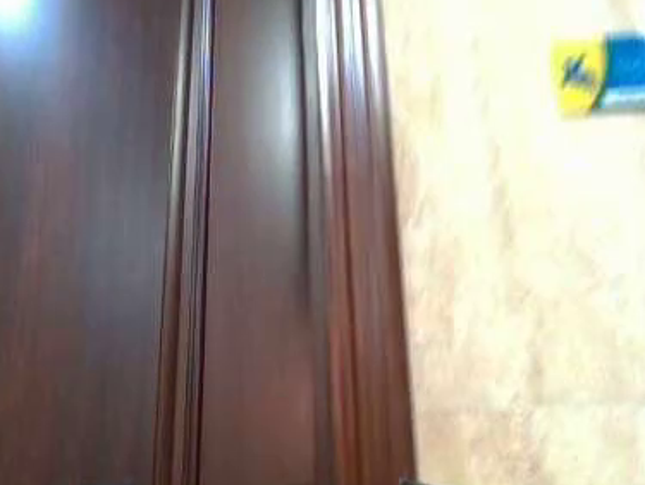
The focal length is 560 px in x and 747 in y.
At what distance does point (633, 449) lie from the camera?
15.33 inches

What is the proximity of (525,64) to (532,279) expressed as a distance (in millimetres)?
144

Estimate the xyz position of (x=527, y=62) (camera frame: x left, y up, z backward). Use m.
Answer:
(-0.163, 0.108, -0.497)

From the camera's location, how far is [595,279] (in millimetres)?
431

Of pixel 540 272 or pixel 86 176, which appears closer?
pixel 540 272

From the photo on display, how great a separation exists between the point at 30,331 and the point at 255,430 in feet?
0.82

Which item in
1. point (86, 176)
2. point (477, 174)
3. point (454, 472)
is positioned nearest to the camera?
point (454, 472)

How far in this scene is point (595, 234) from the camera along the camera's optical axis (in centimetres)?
44.3

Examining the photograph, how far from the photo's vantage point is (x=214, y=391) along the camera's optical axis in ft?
1.58

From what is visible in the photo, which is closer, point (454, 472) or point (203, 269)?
point (454, 472)

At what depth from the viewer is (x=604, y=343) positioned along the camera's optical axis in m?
0.41

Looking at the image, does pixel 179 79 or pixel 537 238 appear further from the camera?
pixel 179 79

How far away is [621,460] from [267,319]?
268 millimetres

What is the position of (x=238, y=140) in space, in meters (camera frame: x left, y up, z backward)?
(0.085, 0.076, -0.559)

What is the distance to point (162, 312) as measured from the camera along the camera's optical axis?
1.699 ft

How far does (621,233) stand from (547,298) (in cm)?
6.7

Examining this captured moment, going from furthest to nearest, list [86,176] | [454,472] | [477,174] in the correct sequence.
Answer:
[86,176] → [477,174] → [454,472]

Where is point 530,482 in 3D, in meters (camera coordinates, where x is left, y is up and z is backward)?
(-0.135, -0.119, -0.382)

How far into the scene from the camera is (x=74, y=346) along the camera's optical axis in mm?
512

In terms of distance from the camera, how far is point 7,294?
531mm

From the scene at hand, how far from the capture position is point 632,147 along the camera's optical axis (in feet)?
1.53

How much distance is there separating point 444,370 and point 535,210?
119 millimetres

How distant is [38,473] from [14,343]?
105 millimetres
